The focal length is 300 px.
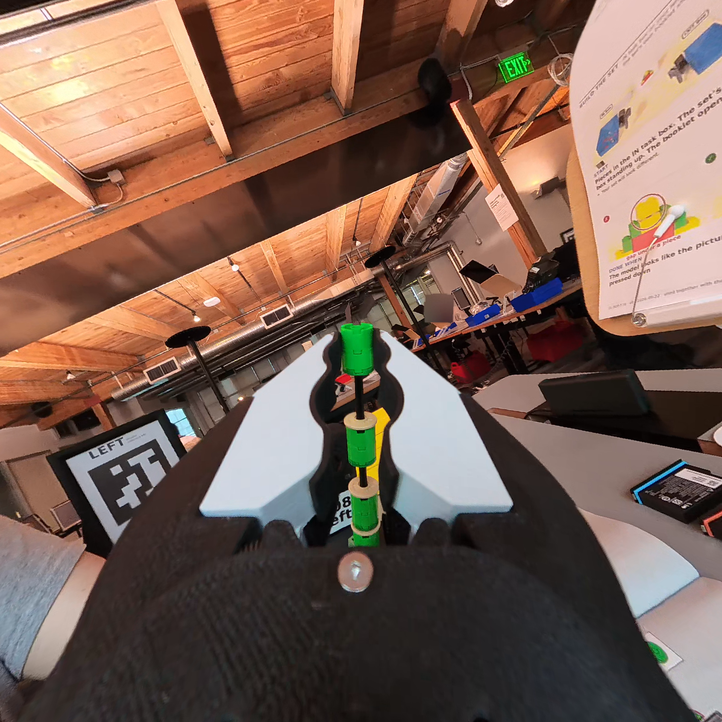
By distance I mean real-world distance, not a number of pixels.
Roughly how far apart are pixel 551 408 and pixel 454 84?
4020mm

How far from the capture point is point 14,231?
257.1 centimetres

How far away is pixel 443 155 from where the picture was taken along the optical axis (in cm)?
311.3

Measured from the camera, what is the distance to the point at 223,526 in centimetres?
6.1

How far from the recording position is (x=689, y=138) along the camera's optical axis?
0.24 meters

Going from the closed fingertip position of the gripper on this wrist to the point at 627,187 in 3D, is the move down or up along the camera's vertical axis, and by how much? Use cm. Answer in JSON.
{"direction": "up", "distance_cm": 15.2}

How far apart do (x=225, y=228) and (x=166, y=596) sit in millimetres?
3324

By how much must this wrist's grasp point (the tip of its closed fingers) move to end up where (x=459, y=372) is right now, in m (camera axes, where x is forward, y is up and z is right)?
(3.900, -0.172, 1.323)

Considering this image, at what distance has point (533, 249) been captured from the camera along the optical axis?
317.2cm

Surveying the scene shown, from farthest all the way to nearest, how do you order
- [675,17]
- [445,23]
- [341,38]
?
1. [445,23]
2. [341,38]
3. [675,17]

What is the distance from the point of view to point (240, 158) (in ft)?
9.34

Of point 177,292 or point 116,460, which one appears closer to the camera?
point 116,460

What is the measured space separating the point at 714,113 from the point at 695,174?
3.9 cm

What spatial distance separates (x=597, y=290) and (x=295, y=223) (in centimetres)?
301.5

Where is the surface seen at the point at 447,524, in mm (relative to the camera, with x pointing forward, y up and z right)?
(62, -34, 18)

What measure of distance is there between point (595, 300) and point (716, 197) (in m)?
0.12

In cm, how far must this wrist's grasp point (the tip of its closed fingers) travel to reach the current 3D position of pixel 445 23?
428.7

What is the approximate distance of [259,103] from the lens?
275.2cm

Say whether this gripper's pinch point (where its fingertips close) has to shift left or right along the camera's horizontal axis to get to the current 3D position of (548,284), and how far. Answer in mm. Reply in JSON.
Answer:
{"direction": "right", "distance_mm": 1280}

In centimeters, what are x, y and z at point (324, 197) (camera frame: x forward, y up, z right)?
(295.7, 159.1, -35.4)

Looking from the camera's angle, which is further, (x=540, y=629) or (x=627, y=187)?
(x=627, y=187)

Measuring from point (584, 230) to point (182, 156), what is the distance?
353.4 centimetres

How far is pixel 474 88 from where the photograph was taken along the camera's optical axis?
320.3 cm

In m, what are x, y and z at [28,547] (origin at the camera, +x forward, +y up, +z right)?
(0.311, -0.192, -0.342)

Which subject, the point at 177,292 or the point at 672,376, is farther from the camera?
the point at 177,292

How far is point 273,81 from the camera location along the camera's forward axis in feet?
8.63

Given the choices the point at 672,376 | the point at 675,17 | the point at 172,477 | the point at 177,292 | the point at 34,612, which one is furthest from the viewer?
the point at 177,292
